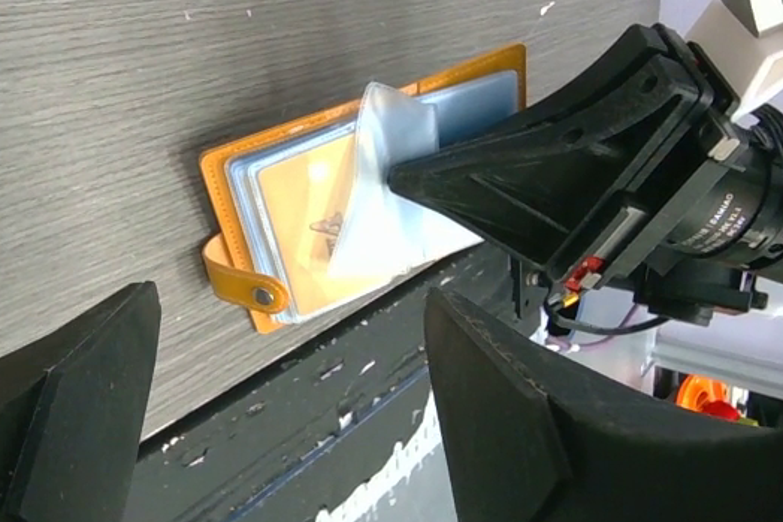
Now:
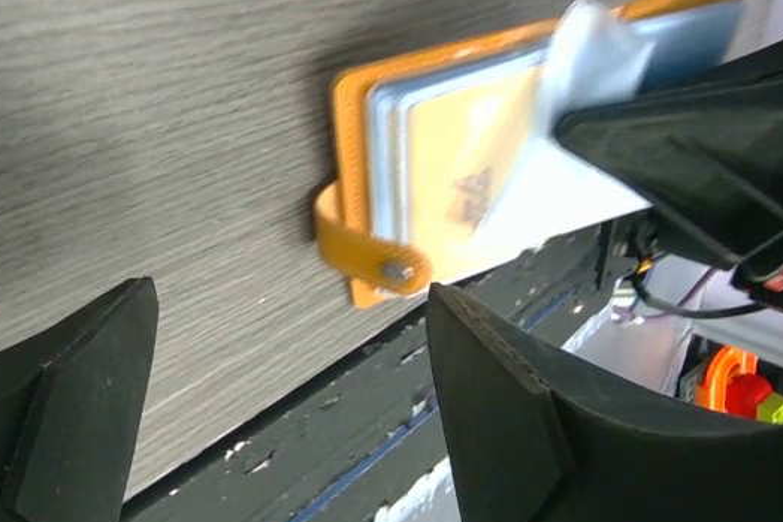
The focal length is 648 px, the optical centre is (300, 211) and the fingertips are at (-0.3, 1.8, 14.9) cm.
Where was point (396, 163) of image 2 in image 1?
[258, 215]
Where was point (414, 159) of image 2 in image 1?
[271, 210]
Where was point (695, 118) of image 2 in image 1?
[479, 162]
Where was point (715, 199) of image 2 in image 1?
[516, 222]
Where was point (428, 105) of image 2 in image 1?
[271, 170]
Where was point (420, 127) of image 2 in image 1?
[270, 187]
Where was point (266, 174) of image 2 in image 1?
[170, 220]
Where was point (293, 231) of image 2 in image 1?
[196, 264]
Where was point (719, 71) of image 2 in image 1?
[503, 123]
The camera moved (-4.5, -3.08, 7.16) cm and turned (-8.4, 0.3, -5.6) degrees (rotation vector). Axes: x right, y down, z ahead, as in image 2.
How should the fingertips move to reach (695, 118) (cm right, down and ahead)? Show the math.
In image 1: (479, 162)
Lens distortion: small
Without the rotation = (479, 162) rotated by (8.4, -0.3, 5.6) degrees = (488, 83)
Parallax in x = 488 − 695 = -207 px
Pixels from centre = 488 − 300 = 188 px
Depth = (focal length × move right − pixels from centre × move ahead) ÷ parallax = (648 × (-4.5) − 188 × 7.16) ÷ (-207) = (-2916 − 1346.08) ÷ (-207) = -4262.08 ÷ (-207) = 20.6 cm
Right of the camera = (x − centre x) × depth ÷ focal length = (695 − 300) × 20.6 ÷ 648 = 12.6 cm
Down from the camera = (y − centre y) × depth ÷ focal length = (118 − 211) × 20.6 ÷ 648 = -3.0 cm
Offset = (right, down, depth) − fingertips = (12.6, -3.0, 20.6) − (-0.3, 1.8, 14.9) = (12.9, -4.8, 5.7) cm
Is that point where the fingertips would close? no
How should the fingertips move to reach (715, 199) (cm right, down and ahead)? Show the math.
In image 1: (516, 222)
Lens distortion: small
Without the rotation = (516, 222) rotated by (8.4, -0.3, 5.6) degrees = (516, 148)
Parallax in x = 516 − 715 = -199 px
Pixels from centre = 516 − 300 = 216 px
Depth = (focal length × move right − pixels from centre × move ahead) ÷ parallax = (648 × (-4.5) − 216 × 7.16) ÷ (-199) = (-2916 − 1546.56) ÷ (-199) = -4462.56 ÷ (-199) = 22.4 cm
Right of the camera ≈ 14.5 cm
Down from the camera ≈ -0.4 cm
Offset = (right, down, depth) − fingertips = (14.5, -0.4, 22.4) − (-0.3, 1.8, 14.9) = (14.8, -2.2, 7.5) cm
Is that point where the fingertips would close? no
